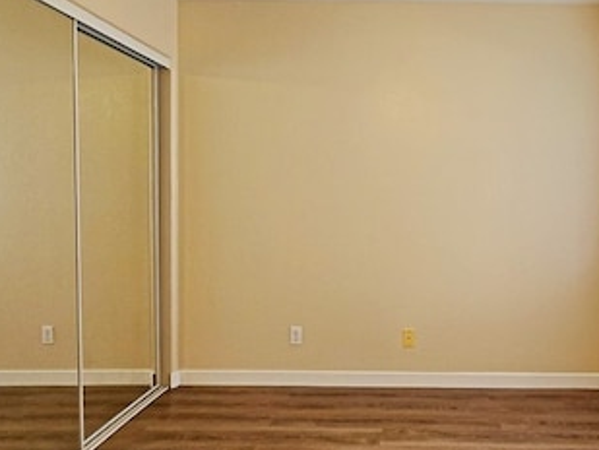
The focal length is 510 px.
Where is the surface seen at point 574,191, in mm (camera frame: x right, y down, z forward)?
(1830, -224, 3081)

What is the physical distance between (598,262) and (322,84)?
86.1 inches

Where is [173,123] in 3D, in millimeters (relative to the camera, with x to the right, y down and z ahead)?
(-757, -661, 3556)

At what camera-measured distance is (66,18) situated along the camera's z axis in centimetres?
257

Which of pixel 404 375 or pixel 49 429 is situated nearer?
pixel 49 429

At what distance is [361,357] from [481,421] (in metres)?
0.92

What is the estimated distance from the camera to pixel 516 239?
3.18 m

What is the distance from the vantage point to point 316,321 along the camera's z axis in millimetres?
3499

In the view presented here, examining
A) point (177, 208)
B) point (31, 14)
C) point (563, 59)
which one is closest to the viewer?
point (31, 14)

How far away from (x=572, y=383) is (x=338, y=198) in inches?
78.8

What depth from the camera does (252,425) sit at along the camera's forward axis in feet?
9.84

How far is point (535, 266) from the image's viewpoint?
10.4ft

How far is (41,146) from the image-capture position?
2.46 metres

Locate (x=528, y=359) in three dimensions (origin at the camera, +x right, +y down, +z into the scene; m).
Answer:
(1.54, 0.91, 3.20)

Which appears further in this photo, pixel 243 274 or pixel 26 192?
pixel 243 274

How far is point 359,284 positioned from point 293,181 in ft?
2.67

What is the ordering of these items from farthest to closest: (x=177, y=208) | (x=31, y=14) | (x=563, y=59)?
(x=177, y=208)
(x=563, y=59)
(x=31, y=14)

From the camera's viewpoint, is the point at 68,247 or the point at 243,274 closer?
the point at 68,247

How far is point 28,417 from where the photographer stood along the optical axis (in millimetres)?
2517

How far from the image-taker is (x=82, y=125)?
2722 mm

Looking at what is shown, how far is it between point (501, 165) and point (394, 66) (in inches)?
37.9

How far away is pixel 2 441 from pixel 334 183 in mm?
2084

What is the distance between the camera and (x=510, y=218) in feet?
10.4
